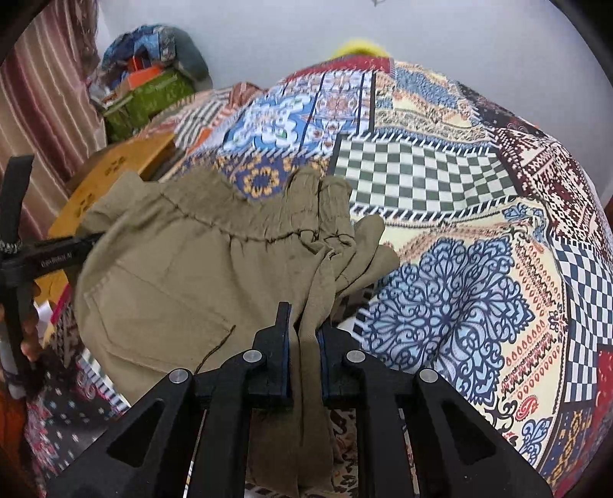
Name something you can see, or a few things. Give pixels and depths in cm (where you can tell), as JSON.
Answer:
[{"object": "elastic waistband", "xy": [245, 219], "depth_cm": 19.4}, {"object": "striped curtain", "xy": [50, 96]}, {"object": "pants", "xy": [183, 268], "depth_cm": 18.0}, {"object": "quilt", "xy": [479, 229]}]

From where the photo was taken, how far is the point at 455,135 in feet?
0.79

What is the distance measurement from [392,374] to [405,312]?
82 millimetres

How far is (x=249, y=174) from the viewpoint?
269 millimetres

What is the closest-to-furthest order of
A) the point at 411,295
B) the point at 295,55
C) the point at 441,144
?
the point at 411,295 → the point at 441,144 → the point at 295,55

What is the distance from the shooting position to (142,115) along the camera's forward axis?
2.917 ft

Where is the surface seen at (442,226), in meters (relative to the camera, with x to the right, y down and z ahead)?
(0.124, -0.023, 0.179)

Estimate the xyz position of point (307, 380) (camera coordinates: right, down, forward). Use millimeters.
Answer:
(3, 54, 90)

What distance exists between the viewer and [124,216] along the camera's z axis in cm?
19.7

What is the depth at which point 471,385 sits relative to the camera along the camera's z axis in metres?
0.09

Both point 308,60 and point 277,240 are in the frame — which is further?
point 308,60

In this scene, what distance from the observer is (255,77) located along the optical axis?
105.2 cm

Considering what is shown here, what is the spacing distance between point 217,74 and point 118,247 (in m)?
1.40

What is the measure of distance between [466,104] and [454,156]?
0.17m

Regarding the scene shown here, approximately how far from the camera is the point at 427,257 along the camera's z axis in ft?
0.52

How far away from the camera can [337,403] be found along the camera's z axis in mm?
65

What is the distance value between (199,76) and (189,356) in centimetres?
152.2
